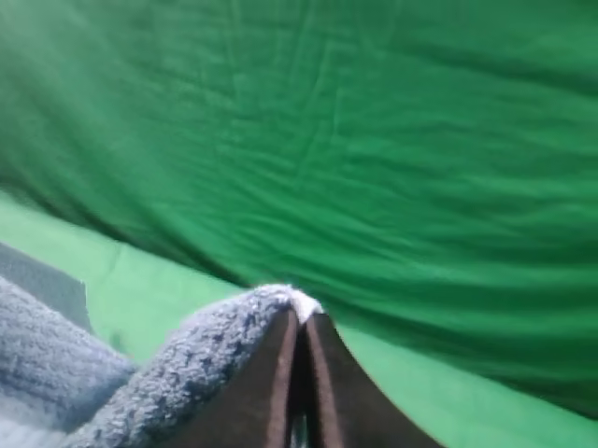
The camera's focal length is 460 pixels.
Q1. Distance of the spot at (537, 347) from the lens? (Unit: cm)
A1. ~46.9 cm

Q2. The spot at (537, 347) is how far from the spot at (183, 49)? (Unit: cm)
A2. ~45.1 cm

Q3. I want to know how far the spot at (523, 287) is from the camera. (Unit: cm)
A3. ~42.9 cm

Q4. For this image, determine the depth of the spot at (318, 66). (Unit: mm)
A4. ~377 mm

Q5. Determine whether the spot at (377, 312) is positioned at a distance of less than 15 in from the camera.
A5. no

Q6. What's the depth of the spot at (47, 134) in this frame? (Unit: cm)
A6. ~60.0 cm

